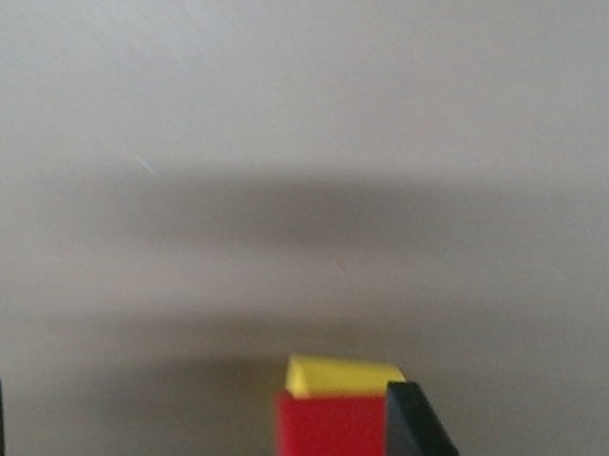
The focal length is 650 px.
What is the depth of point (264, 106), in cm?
28.5
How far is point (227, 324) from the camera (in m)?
0.29
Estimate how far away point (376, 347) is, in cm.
29.5
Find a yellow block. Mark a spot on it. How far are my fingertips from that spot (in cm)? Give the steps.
Where the fingertips would meet: pixel (195, 395), depth: about 16.4 cm
Yellow block: pixel (316, 376), depth: about 28.3 cm
Forward = object depth - fingertip depth = 28.3 - 16.4 = 11.9 cm
Right of the fingertips: about 4.5 cm
Down from the fingertips: about 3.7 cm
Total distance = sqrt(forward^2 + right^2 + down^2) = sqrt(11.9^2 + 4.5^2 + 3.7^2) = 13.2 cm
